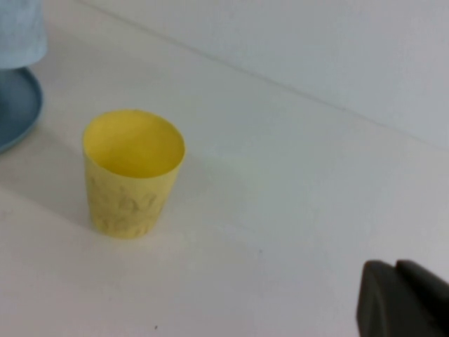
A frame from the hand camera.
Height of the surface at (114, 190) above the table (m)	0.07
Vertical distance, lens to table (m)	0.30
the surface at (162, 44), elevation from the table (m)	0.00
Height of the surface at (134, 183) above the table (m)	0.08
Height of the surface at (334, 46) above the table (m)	0.07
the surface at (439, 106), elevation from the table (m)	0.05
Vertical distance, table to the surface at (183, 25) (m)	0.03
